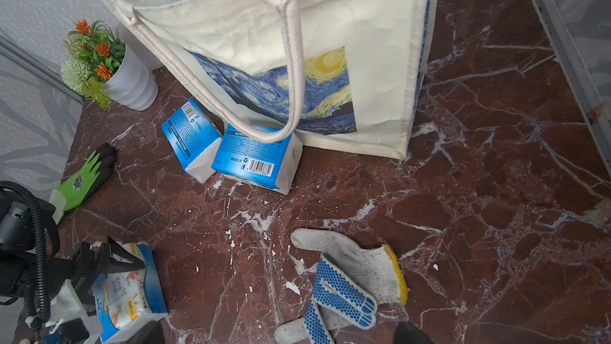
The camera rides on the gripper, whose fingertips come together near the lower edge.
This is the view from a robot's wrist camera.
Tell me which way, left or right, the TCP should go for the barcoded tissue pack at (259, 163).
Easy: left.

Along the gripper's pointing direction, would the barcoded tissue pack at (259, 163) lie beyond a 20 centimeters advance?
yes

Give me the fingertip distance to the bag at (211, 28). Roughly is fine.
About 22 centimeters from the bag at (211, 28).

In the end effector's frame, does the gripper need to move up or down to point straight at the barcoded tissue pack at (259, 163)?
It's down in the gripper's frame.

